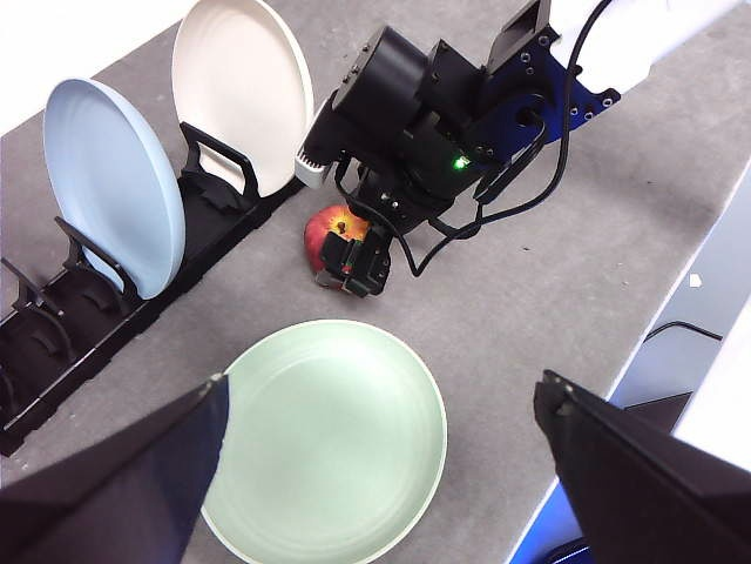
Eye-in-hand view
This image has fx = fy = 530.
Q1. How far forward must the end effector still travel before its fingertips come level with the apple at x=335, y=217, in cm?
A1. About 37.1 cm, forward only.

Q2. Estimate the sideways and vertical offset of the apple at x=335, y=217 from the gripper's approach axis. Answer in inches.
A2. Go 1.8 in left and 1.8 in down.

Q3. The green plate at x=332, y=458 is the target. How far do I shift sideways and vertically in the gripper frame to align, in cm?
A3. Shift 4.1 cm left and 21.1 cm down.

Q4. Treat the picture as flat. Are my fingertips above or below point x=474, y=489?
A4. In the picture, the fingertips are above point x=474, y=489.

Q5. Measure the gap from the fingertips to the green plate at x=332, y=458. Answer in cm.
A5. I estimate 32.0 cm.

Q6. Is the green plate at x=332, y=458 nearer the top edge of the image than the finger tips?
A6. No.

